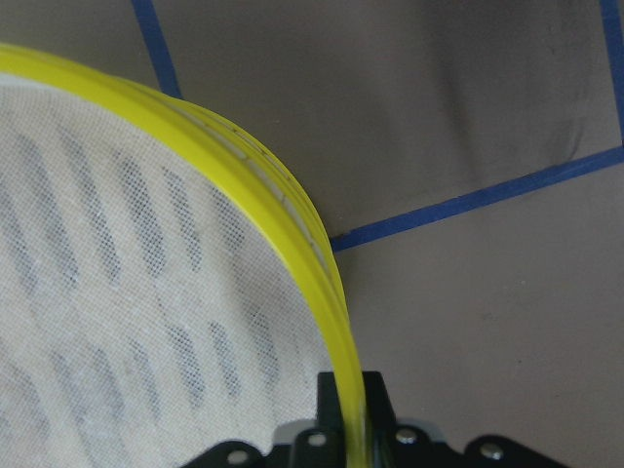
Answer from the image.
the point at (6, 280) or the point at (441, 391) farther away ... the point at (441, 391)
the point at (166, 167)/the point at (222, 175) farther from lens ... the point at (166, 167)
measured depth of the point at (315, 86) ... 24.1 cm
camera depth of the point at (540, 305) ... 27.8 cm
the point at (350, 211) range from camera ... 25.6 cm
